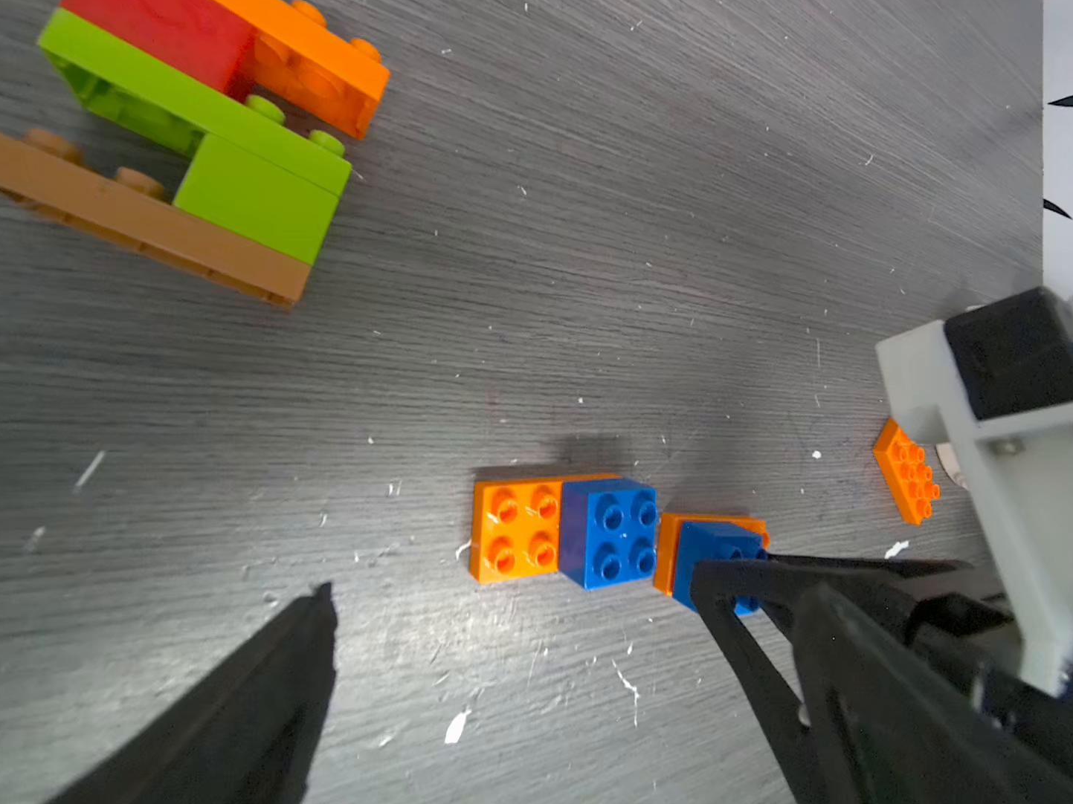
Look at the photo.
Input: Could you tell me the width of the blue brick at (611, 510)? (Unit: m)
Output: Approx. 0.036 meters
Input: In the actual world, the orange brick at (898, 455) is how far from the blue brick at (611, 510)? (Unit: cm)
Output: Approx. 25.0 centimeters
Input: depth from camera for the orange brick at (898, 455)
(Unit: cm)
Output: Approx. 32.2 centimeters
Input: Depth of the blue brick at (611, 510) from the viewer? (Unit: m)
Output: Approx. 0.176 meters
